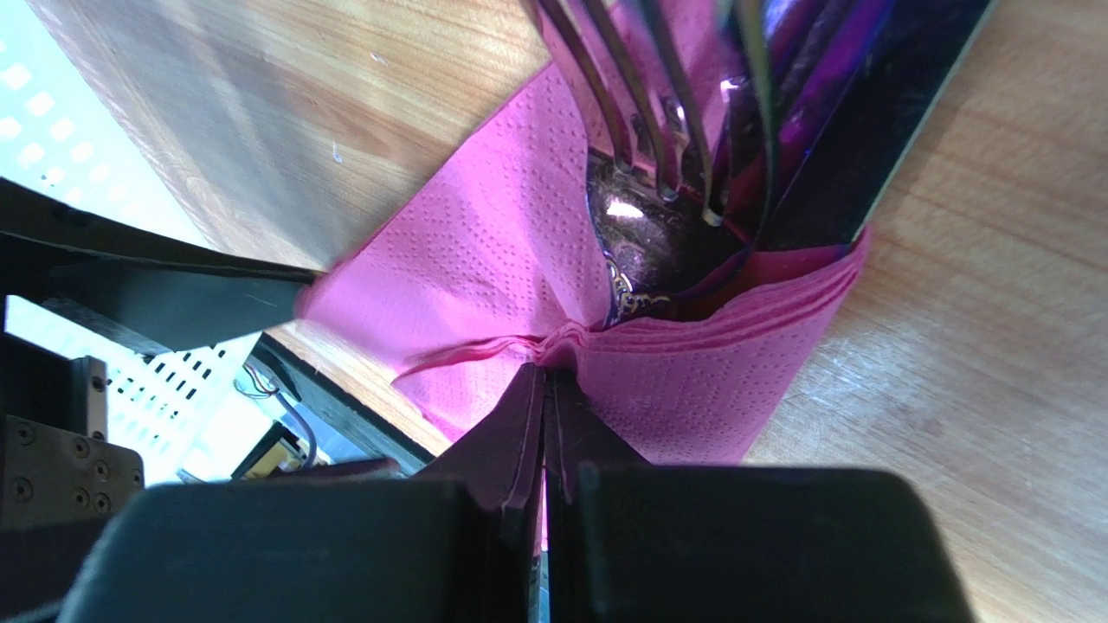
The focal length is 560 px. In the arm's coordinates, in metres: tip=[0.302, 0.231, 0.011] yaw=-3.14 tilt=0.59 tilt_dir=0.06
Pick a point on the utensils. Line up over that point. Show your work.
Utensils: pixel (650, 195)
Spot straight below the gripper: (551, 364)
Offset right in the image ≈ 0.022 m
Offset up in the image ≈ 0.073 m
Image right, in the arm's axes = (cos(yaw), sin(yaw)) = (cos(-3.14), sin(-3.14)) = (-1.000, -0.002)
Image up, in the arm's axes = (-sin(yaw), cos(yaw)) = (0.002, -1.000)
Move = offset right × image right + offset up × image up = 0.022 × (-1.000, -0.002) + 0.073 × (0.002, -1.000) = (-0.022, -0.073) m
Target = tip + move = (0.302, 0.231) + (-0.022, -0.073) = (0.280, 0.158) m
Length of the move = √((-0.022)² + (-0.073)²) = 0.076 m
Already lined up (within 0.02 m)? 0.076 ≥ 0.02, so no
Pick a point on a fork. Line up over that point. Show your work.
Fork: pixel (611, 91)
Spot straight below the gripper: (551, 364)
Offset right in the image ≈ 0.014 m
Offset up in the image ≈ 0.087 m
Image right, in the arm's axes = (cos(yaw), sin(yaw)) = (cos(-3.14), sin(-3.14)) = (-1.000, -0.002)
Image up, in the arm's axes = (-sin(yaw), cos(yaw)) = (0.002, -1.000)
Move = offset right × image right + offset up × image up = 0.014 × (-1.000, -0.002) + 0.087 × (0.002, -1.000) = (-0.014, -0.087) m
Target = tip + move = (0.302, 0.231) + (-0.014, -0.087) = (0.288, 0.144) m
Length of the move = √((-0.014)² + (-0.087)²) = 0.088 m
Already lined up (within 0.02 m)? 0.088 ≥ 0.02, so no
